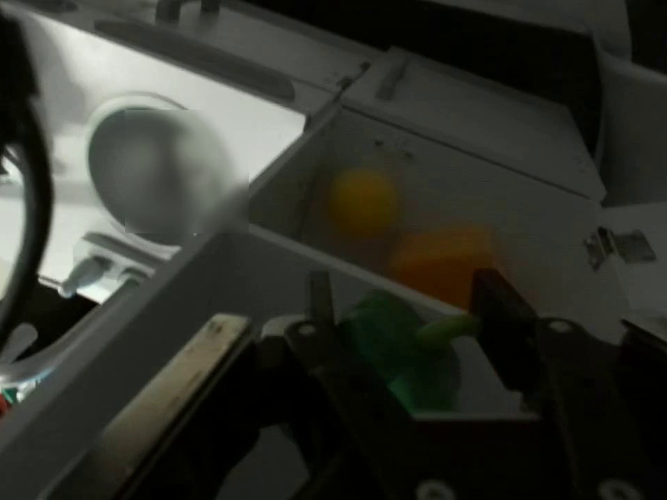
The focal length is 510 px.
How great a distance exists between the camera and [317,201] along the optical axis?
0.500 m

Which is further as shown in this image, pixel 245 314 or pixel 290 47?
pixel 290 47

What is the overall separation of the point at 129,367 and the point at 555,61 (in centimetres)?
65.5

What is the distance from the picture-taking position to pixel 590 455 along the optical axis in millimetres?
77

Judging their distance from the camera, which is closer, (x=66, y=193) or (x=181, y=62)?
(x=181, y=62)

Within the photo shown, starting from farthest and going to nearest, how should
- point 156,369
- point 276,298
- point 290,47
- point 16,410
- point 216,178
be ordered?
point 290,47
point 216,178
point 276,298
point 156,369
point 16,410

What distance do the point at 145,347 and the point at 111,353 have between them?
0.108ft

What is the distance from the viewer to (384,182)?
483mm

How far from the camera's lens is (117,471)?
0.080 m

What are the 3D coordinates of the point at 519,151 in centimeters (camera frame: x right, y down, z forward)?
(17.1, -9.2, 47.7)

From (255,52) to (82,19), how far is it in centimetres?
15.2

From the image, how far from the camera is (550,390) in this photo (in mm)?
98

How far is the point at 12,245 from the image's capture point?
56.2 cm

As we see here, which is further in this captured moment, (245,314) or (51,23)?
(51,23)

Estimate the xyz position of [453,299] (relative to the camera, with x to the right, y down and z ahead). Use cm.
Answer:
(11.1, 4.6, 47.8)

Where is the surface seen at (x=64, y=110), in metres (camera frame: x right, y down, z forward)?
(-0.247, -0.128, 0.460)

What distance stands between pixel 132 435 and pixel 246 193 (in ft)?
0.733

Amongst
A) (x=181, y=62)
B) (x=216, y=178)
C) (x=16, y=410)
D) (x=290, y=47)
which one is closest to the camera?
(x=16, y=410)

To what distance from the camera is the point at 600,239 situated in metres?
0.404

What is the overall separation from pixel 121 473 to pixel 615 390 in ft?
0.287

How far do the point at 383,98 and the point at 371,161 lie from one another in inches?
2.46

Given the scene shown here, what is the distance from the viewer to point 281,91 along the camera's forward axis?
1.392ft

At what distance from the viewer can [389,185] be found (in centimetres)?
48.4
